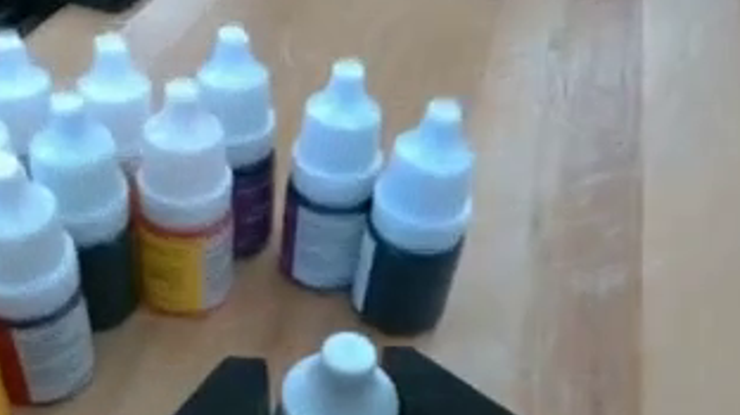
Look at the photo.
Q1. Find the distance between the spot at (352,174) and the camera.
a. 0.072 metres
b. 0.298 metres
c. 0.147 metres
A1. c.

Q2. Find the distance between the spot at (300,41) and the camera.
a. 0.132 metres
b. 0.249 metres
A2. b.

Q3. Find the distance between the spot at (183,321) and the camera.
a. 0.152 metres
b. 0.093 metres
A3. a.

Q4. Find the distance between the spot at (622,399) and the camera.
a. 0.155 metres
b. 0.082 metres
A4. a.

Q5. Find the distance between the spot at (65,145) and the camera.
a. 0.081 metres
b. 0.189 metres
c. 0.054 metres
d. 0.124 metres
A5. d.

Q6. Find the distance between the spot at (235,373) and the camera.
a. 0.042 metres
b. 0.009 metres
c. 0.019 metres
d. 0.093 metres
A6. d.

